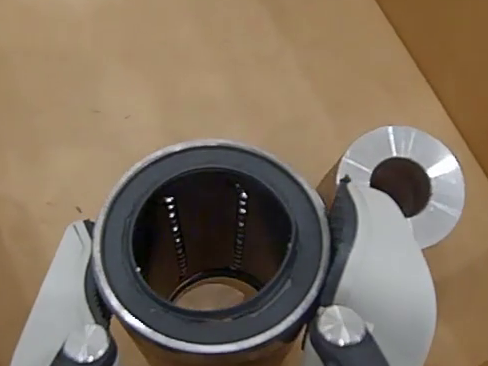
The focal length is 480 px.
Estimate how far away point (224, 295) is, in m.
0.173
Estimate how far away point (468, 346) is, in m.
0.177
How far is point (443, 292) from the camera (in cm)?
18.1
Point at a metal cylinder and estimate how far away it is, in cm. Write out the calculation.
Position in the image: (400, 162)
Opposite edges: (345, 153), (462, 208)
Size in the image = √((462 − 345)² + (208 − 153)²) = 129 px
True size ≈ 3.7 cm
Depth = focal length × true size ÷ size in the image = 480 × 3.7 ÷ 129 = 13.8 cm
